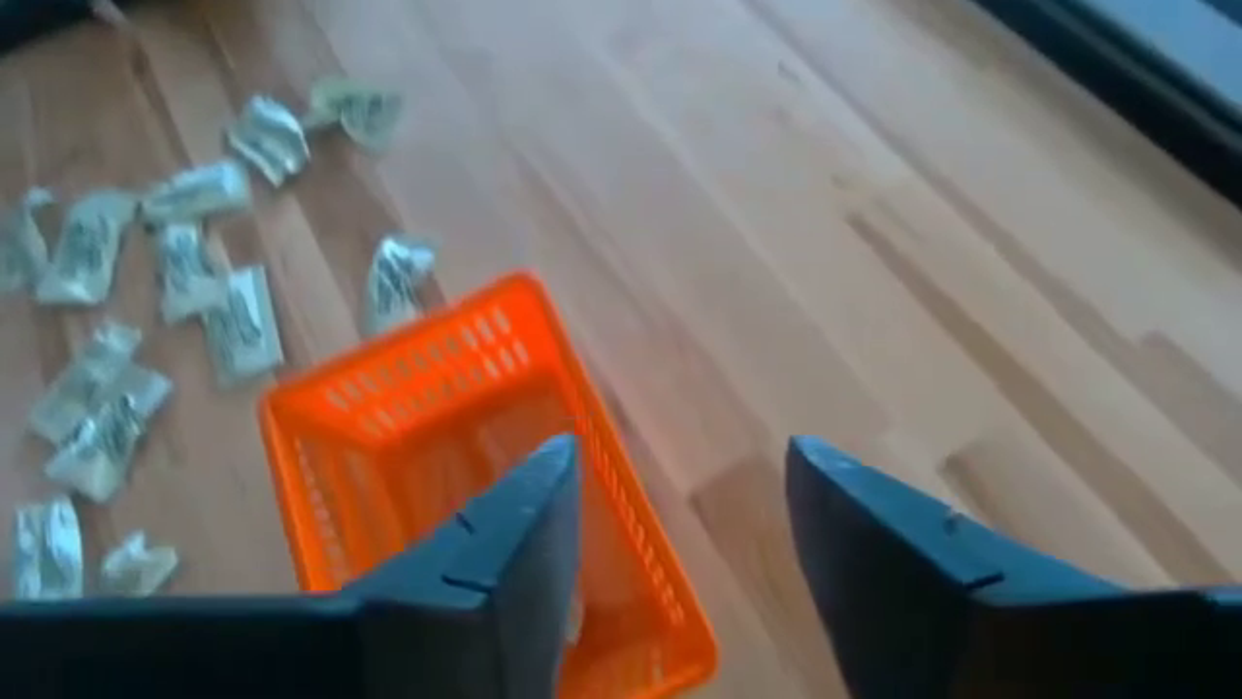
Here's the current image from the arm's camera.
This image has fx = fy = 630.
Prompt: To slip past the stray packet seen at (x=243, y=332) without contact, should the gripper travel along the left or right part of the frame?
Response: right

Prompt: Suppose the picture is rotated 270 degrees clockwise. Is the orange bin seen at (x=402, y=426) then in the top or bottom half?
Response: bottom

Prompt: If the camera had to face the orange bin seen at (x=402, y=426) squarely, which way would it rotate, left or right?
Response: left

